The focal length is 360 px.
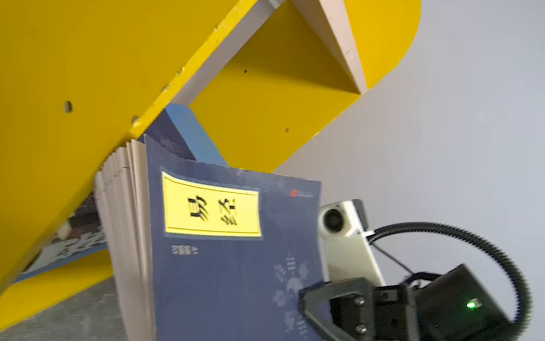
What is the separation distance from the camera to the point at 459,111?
698 millimetres

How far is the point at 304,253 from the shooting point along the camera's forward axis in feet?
0.93

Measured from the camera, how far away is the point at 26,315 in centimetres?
32.8

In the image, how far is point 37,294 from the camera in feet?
1.15

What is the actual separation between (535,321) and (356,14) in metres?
0.54

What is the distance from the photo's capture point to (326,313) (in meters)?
0.28

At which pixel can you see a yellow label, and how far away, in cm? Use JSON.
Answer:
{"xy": [212, 210], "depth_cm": 20.7}

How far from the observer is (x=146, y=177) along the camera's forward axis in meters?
0.17

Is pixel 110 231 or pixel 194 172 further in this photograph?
pixel 194 172

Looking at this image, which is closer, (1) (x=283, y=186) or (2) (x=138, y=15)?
(2) (x=138, y=15)

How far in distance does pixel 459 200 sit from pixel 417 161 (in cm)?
9.3

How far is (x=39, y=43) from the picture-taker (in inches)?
7.39

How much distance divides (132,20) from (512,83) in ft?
2.22

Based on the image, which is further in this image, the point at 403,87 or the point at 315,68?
the point at 403,87

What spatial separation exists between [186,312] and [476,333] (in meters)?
0.27

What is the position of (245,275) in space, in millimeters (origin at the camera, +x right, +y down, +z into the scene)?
(-18, 62, 219)

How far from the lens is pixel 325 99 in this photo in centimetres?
64.2

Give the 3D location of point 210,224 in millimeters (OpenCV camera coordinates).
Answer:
(-37, 30, 203)
